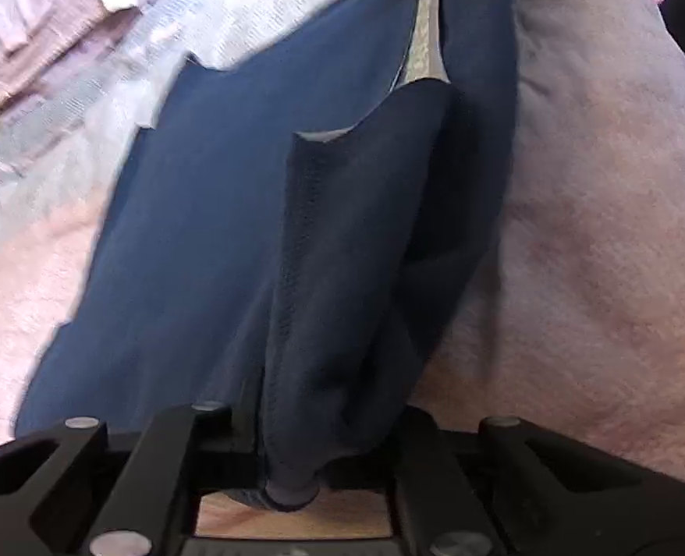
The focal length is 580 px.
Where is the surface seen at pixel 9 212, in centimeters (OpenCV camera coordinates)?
(-57.6, -10.8, 88.8)

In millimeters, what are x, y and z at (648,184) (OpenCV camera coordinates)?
(98, -28, 164)

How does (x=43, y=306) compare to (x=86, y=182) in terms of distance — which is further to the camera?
(x=86, y=182)

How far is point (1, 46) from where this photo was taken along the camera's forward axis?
1.02 m

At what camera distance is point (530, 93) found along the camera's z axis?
21.4 centimetres

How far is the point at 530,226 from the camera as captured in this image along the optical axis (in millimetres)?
187

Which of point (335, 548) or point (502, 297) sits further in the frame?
point (502, 297)

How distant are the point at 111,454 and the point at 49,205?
0.73 m

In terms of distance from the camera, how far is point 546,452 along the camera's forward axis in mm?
87

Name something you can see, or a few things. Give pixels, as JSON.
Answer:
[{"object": "bed", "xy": [613, 242]}, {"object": "navy garment", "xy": [239, 226]}]

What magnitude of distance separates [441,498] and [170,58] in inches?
27.03

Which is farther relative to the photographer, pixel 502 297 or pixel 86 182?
pixel 86 182

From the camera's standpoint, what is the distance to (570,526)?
6.5 centimetres

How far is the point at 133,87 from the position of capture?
2.308 ft

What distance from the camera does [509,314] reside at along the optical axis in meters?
0.18

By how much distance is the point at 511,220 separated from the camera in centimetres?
19.3

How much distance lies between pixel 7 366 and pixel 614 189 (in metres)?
0.58

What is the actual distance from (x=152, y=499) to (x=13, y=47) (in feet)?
4.01
